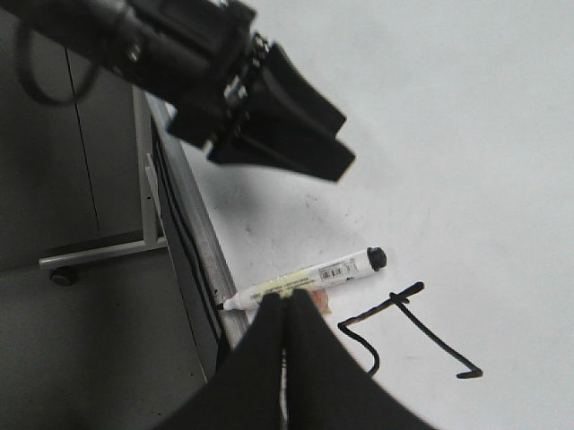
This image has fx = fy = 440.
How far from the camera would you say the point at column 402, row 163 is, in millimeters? 309
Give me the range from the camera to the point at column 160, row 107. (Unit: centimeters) 48.9
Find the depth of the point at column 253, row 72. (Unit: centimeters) 22.1
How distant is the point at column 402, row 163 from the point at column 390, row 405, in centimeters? 25.8
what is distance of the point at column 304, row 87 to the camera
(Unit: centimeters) 22.7
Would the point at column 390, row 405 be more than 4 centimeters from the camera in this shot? Yes
